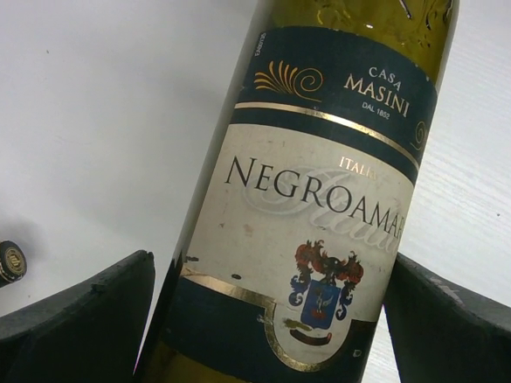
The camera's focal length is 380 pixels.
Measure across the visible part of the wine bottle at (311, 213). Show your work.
True span ≈ 6.4 cm
Edges: (198, 181), (399, 238)
Span in the image = √((399 − 198)² + (238 − 181)²) = 209 px
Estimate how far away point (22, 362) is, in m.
0.068
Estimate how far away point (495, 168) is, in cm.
25.2
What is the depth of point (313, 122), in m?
0.105
